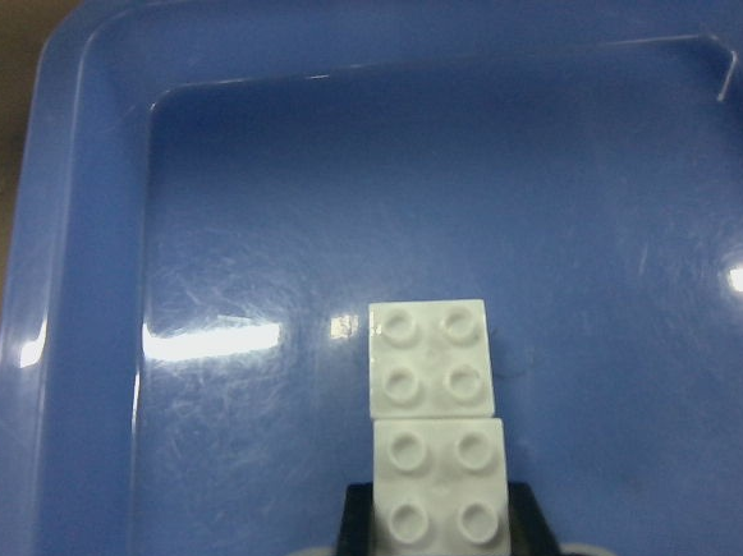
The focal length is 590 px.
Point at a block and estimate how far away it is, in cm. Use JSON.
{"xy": [440, 482], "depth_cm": 14.4}
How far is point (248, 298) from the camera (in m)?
0.188
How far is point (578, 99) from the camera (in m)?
0.216
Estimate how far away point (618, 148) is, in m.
0.207
